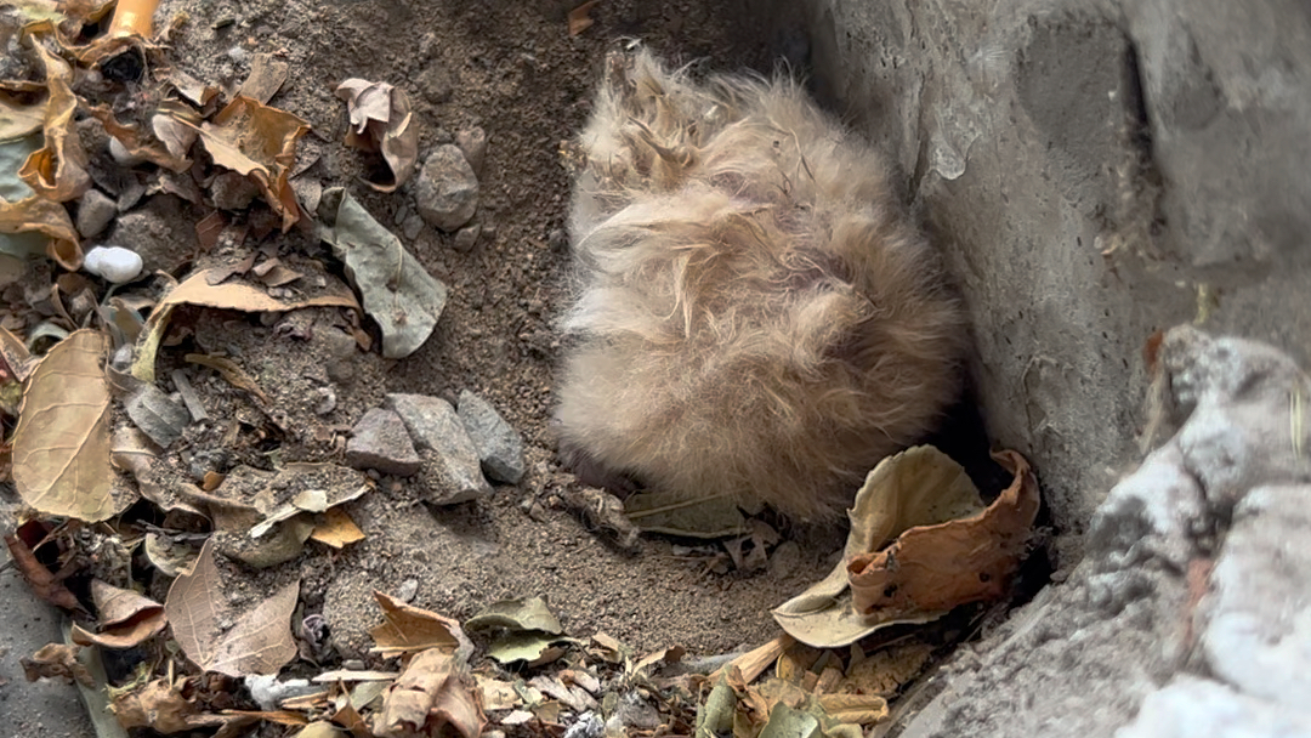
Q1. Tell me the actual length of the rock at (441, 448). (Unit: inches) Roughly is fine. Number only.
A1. 1

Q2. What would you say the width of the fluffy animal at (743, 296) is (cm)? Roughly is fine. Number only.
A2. 8

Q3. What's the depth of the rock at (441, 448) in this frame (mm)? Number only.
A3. 354

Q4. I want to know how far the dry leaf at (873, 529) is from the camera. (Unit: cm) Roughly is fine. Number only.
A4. 32

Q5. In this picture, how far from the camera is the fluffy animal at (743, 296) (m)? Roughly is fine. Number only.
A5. 0.33

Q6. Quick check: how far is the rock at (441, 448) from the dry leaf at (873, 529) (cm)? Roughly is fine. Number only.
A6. 10

